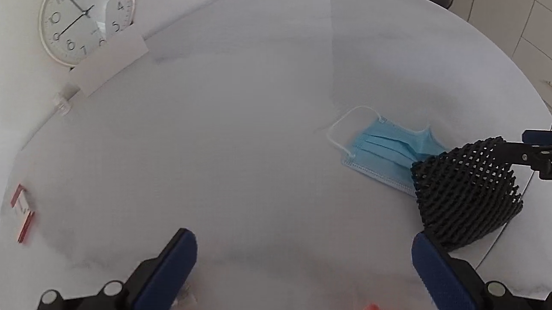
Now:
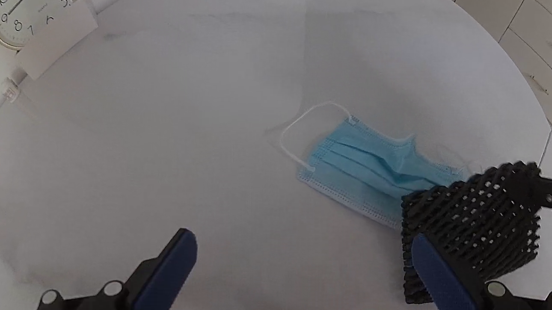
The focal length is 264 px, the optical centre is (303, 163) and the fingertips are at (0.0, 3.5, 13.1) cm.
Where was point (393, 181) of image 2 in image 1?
[415, 159]
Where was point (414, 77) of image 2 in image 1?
[429, 84]
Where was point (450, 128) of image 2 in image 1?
[461, 121]
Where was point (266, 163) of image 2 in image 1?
[318, 153]
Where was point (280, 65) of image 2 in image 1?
[320, 80]
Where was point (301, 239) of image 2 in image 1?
[347, 208]
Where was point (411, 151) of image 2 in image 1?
[428, 137]
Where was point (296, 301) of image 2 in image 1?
[345, 258]
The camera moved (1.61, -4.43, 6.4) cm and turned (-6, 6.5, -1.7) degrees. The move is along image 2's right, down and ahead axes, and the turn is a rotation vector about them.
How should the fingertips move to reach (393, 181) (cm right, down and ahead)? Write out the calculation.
In image 1: (415, 159)
Lens distortion: small
Without the rotation = (415, 159) rotated by (6, -6.5, 1.7) degrees = (382, 135)
Parallax in y = 135 - 181 = -46 px
Pixels from centre = 135 - 163 = -28 px
Depth = (focal length · move down - pixels from centre · move ahead) / parallax = (264 · (-4.43) - (-28) · 6.4) / (-46) = (-1169.52 - (-179.2)) / (-46) = -990.32 / (-46) = 21.5 cm
Right of the camera ≈ 7.7 cm
Down from the camera ≈ 1.5 cm
Offset = (right, down, depth) - fingertips = (7.7, 1.5, 21.5) - (0.0, 3.5, 13.1) = (7.7, -2.0, 8.4) cm
Between the fingers? no
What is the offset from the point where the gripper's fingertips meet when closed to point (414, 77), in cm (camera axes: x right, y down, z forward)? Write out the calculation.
In image 1: (429, 84)
Lens distortion: too large to triangulate
Depth by eye ≈ 29.0 cm
Right of the camera ≈ 13.5 cm
Down from the camera ≈ -10.5 cm
Offset = (right, down, depth) - fingertips = (13.5, -10.5, 29.0) - (0.0, 3.5, 13.1) = (13.5, -14.0, 15.9) cm
Between the fingers? no
